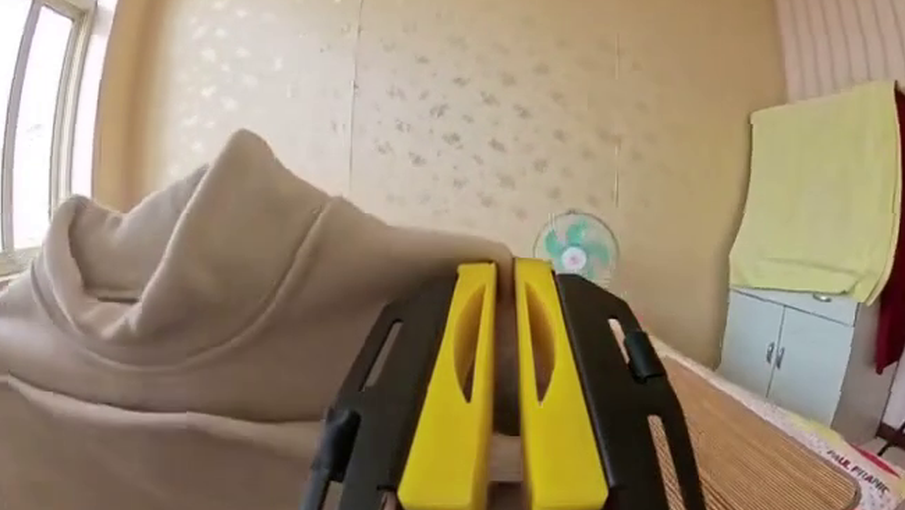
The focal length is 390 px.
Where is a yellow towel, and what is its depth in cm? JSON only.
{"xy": [819, 202], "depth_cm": 170.0}
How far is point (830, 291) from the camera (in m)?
1.50
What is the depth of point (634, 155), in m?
2.16
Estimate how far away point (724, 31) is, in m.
2.12
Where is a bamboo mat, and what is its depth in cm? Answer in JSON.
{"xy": [735, 453], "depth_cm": 73.4}
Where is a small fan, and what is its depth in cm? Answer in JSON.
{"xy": [575, 244], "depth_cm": 186.0}
